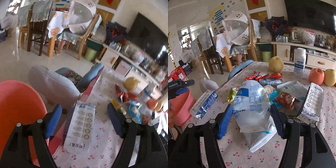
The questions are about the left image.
* **farther from camera (the spot at (61, 104) vs the spot at (137, 70)):** the spot at (137, 70)
* **deeper of the spot at (147, 48) and the spot at (93, 75):** the spot at (147, 48)
* **the spot at (82, 65) z distance from camera:** 134.2 centimeters
* **distance from the spot at (65, 32) to the spot at (93, 75):** 116.1 centimeters
* **measured depth of the spot at (65, 32):** 109.8 centimeters
